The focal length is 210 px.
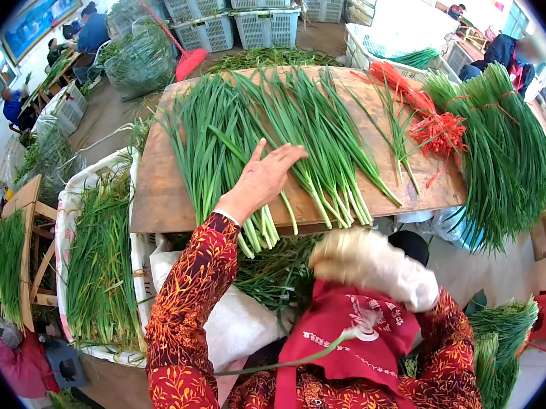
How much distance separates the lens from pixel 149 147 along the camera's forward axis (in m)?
0.433

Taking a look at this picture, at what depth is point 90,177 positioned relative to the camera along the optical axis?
1.969 feet

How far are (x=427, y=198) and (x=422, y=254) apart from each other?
12.5cm

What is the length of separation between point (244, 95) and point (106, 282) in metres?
0.714

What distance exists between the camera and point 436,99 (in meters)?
0.425

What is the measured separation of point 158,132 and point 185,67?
1.143 m

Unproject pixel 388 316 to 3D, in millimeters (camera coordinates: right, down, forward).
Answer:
(230, 223, 327)

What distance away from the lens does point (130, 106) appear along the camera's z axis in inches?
46.87

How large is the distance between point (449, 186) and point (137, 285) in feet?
2.615

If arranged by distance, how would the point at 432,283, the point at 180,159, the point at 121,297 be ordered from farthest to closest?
the point at 121,297 > the point at 180,159 > the point at 432,283

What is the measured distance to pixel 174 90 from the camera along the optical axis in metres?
0.499

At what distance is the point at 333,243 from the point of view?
25.0 cm

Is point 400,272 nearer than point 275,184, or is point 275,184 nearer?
point 400,272

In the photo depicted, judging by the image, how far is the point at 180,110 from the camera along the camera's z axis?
0.455 m

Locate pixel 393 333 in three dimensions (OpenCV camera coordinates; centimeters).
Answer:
(25.2, 27.1, 32.3)

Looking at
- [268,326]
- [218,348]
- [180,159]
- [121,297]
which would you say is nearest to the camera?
[218,348]

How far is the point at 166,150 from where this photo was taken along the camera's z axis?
42.1 cm

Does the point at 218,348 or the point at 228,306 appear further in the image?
the point at 228,306

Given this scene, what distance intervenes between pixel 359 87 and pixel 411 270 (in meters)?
0.483

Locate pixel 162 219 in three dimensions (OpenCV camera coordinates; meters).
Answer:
(-0.220, 0.031, 0.375)

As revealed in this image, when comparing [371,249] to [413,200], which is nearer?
[371,249]

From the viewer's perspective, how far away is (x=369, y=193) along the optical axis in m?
0.368

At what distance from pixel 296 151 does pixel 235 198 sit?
13.7cm
